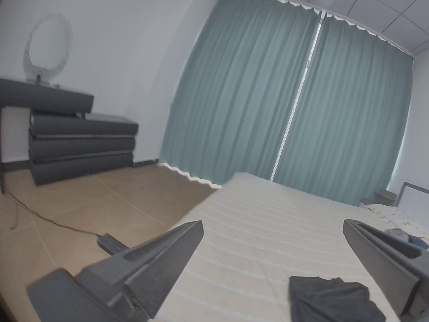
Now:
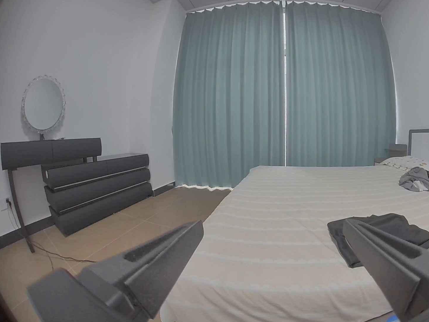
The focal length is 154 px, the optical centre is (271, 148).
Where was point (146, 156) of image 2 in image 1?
[136, 125]
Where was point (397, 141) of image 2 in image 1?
[388, 188]
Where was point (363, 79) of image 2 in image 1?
[376, 116]
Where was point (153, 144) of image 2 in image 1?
[147, 114]
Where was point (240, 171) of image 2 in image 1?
[225, 170]
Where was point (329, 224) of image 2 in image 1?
[291, 278]
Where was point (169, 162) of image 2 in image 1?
[158, 138]
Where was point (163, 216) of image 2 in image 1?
[134, 193]
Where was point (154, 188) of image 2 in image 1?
[135, 160]
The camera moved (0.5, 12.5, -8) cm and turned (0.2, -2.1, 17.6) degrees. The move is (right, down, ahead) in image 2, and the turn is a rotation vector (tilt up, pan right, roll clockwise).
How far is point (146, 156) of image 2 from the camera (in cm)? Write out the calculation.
Match in image 1: (136, 125)
Lens distortion: too large to triangulate
Depth by eye ≈ 154.9 cm
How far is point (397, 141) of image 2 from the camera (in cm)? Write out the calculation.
Match in image 1: (388, 188)
Lens distortion: too large to triangulate
Depth by eye ≈ 186.4 cm
